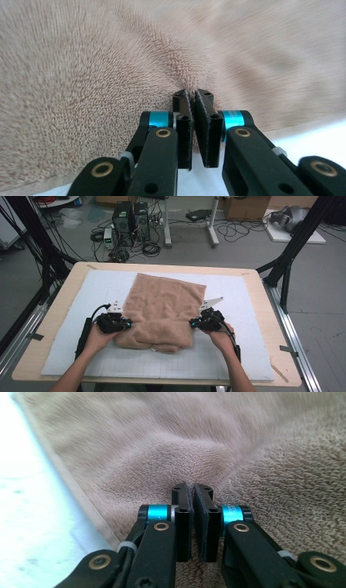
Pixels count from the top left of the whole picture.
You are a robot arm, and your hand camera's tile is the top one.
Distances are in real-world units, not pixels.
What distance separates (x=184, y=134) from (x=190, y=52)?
94 millimetres

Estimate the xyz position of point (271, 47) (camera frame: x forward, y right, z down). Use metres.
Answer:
(0.160, 0.090, -0.046)

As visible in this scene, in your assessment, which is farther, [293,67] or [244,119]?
[293,67]

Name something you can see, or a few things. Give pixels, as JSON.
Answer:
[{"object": "towel", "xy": [82, 82]}]

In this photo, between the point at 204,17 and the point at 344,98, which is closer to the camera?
the point at 344,98

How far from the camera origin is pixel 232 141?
0.07 m

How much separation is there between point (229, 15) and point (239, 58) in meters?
0.05

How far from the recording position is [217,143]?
8.3 centimetres

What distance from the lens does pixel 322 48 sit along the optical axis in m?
0.16

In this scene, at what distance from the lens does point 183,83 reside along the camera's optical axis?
138mm

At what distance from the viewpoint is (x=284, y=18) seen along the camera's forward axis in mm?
172

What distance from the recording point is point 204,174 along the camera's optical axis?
4.31 inches

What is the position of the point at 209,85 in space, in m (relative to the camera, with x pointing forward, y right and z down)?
(0.138, 0.029, -0.010)

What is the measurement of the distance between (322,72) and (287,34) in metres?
0.04

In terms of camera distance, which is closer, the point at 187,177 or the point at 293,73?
the point at 187,177

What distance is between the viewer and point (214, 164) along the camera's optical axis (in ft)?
0.28

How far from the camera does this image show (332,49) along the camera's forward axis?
155 mm

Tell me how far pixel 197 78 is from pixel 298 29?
0.373ft
